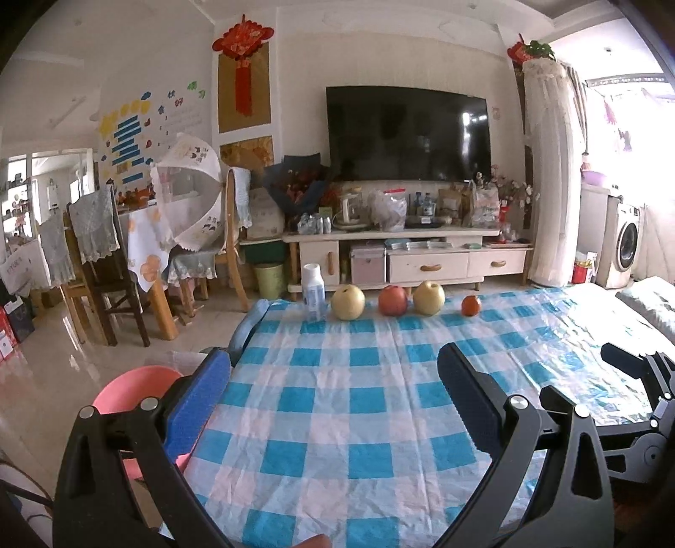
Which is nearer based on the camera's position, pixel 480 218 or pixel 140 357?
pixel 140 357

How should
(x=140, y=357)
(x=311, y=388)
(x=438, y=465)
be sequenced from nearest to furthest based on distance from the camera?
1. (x=438, y=465)
2. (x=311, y=388)
3. (x=140, y=357)

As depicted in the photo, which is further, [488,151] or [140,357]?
[488,151]

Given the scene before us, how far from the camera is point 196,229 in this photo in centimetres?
122.5

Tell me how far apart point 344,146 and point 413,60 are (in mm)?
933

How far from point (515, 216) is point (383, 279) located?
4.193ft

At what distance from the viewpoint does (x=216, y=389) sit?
0.092m

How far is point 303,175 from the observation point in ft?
5.166

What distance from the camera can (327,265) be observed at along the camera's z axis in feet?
5.261

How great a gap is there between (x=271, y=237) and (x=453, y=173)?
1.351m

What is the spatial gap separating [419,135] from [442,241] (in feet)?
2.466

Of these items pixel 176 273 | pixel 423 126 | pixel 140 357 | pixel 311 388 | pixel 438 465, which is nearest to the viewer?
pixel 438 465

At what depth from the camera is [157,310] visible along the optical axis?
120.6 centimetres

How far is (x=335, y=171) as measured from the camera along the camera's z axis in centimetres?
165.4

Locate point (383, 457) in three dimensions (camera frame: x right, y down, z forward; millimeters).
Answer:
(60, 234, 267)

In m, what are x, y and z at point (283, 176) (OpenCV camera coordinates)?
(-0.341, -0.627, 1.558)

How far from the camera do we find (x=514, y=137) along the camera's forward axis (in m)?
1.533

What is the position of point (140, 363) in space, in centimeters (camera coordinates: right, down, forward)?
(-106.8, 48.5, 104.8)

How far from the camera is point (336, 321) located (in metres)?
0.601

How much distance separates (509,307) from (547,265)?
1.404 m

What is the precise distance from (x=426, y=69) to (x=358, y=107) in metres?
0.671

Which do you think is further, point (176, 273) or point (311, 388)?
point (176, 273)

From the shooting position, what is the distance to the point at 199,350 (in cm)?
120.6
